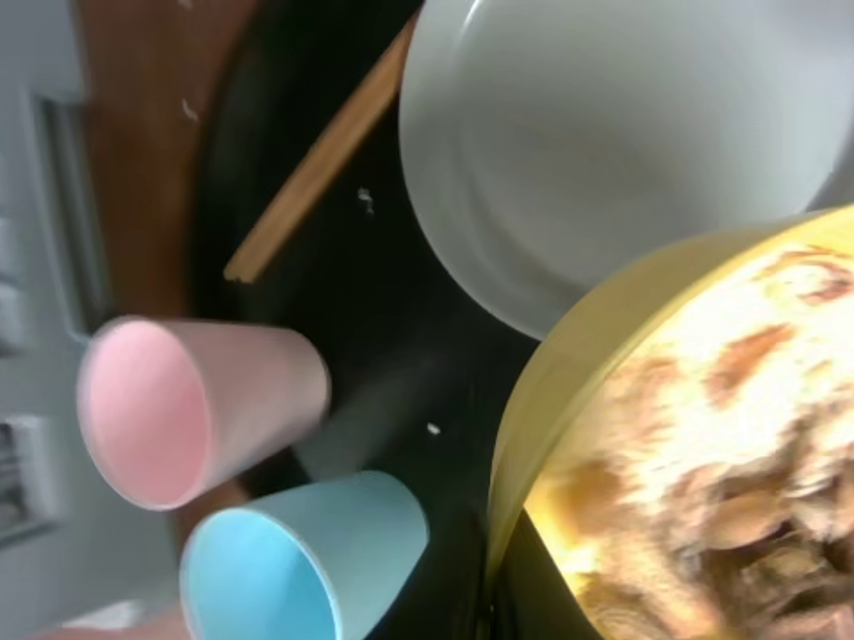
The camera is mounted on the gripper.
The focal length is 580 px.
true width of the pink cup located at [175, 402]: 69mm
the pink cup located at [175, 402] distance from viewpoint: 265mm
